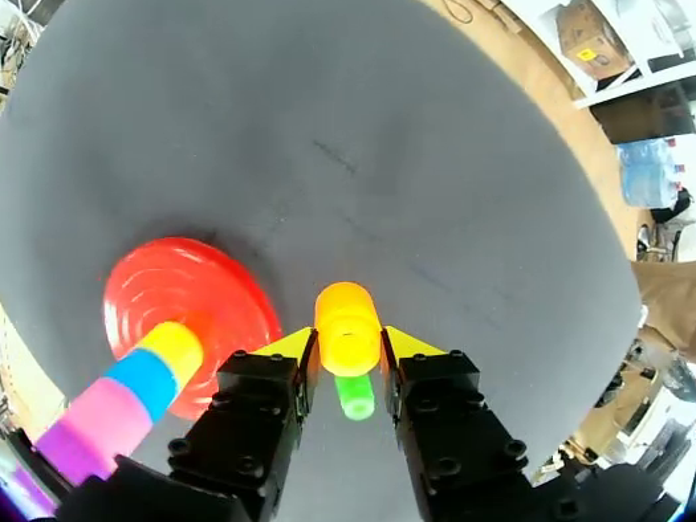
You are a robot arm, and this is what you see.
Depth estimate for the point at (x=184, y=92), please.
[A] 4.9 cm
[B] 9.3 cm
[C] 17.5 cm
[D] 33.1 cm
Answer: C
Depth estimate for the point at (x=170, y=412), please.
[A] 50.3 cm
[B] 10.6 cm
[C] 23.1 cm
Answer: C
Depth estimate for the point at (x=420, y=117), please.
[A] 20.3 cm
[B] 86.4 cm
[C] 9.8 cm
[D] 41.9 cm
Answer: A
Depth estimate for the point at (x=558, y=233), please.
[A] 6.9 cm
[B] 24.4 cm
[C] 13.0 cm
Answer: B
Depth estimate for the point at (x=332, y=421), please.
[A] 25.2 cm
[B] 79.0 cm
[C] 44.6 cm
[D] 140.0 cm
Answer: A
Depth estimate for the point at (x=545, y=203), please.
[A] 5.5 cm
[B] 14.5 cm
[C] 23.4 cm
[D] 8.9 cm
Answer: C
